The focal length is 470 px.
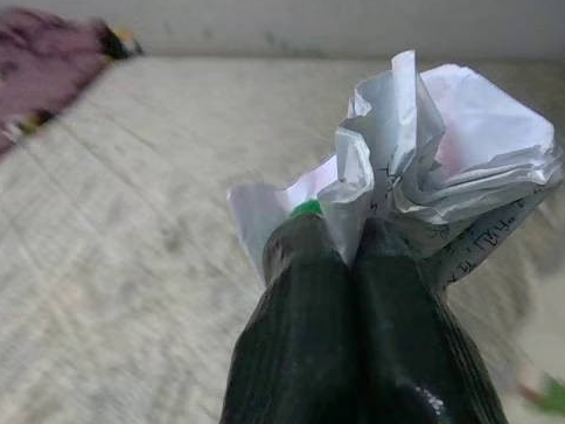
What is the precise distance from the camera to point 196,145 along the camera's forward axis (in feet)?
3.06

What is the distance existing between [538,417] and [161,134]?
82.9cm

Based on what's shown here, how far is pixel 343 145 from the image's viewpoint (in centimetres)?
10.2

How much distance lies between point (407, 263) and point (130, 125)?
1.02 meters

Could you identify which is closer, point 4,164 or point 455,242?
point 455,242

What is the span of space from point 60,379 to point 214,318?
0.565 feet

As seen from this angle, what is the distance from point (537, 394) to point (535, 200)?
0.32 metres

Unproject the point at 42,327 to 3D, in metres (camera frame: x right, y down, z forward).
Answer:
(-0.283, 0.137, 0.569)

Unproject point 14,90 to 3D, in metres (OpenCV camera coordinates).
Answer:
(-0.615, -0.279, 1.114)

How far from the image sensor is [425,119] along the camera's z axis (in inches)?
4.21

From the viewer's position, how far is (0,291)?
0.62 meters

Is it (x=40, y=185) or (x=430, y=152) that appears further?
(x=40, y=185)

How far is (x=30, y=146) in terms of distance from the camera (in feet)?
3.13

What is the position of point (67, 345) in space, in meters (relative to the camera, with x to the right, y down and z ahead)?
(-0.244, 0.152, 0.546)

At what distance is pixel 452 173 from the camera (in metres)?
0.11

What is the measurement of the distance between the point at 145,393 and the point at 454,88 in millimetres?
466

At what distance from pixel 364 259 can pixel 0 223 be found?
2.651 feet

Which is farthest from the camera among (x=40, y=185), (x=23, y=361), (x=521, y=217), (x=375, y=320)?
(x=40, y=185)

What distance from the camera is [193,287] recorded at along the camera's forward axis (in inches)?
24.05

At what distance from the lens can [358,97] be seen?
0.11m

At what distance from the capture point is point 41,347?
21.44 inches

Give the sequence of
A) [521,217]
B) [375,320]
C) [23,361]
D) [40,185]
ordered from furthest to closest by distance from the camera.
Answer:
[40,185] > [23,361] > [521,217] > [375,320]

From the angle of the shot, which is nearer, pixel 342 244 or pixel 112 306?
pixel 342 244
